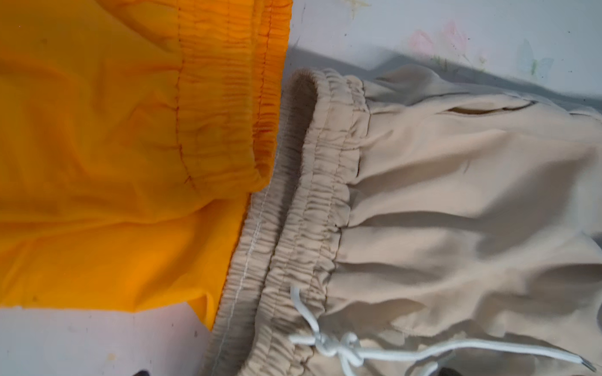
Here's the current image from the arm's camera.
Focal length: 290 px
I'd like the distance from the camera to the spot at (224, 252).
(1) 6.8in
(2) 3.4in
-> 1
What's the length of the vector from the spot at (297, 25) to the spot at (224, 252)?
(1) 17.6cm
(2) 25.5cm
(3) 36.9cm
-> 1
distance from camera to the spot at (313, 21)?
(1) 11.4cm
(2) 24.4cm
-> 2
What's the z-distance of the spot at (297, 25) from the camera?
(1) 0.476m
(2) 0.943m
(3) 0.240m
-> 3
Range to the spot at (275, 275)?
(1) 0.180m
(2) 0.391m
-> 1
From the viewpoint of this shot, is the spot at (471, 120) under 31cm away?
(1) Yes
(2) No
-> 1
